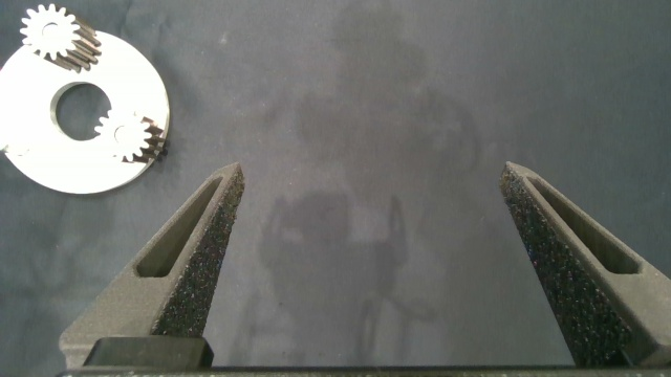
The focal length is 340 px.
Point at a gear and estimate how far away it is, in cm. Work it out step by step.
Position in the image: (129, 131)
Opposite edges: (123, 160), (134, 115)
Apparent size = sqrt((134 - 123)^2 + (160 - 115)^2) = 46 px
Actual size: about 3.6 cm
Distance from the camera = focal length * actual size / apparent size = 340 * 3.6 / 46 = 26.6 cm
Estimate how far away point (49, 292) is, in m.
0.29
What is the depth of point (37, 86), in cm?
28.2
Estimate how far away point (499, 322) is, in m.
0.31
